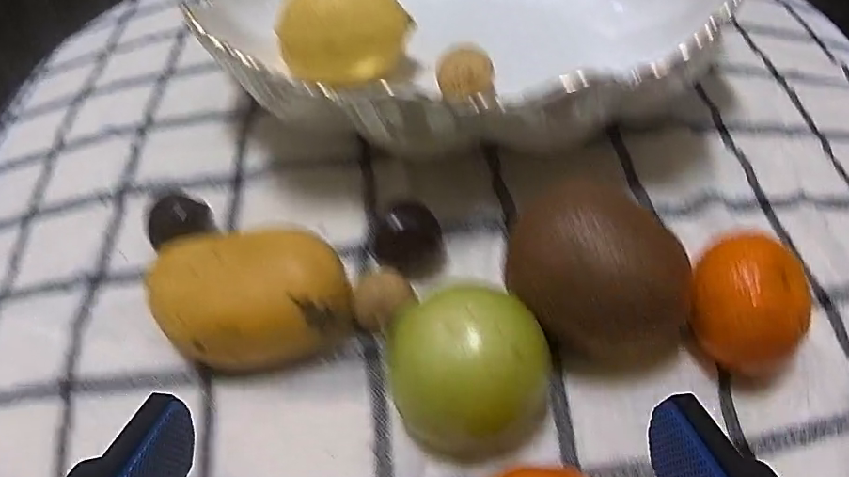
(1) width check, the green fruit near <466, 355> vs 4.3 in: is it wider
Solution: No
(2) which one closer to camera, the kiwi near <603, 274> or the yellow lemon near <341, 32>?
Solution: The kiwi
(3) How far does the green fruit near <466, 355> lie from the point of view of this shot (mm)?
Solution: 148 mm
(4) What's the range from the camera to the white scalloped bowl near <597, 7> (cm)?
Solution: 32 cm
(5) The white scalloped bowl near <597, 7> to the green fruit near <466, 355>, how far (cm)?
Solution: 26 cm
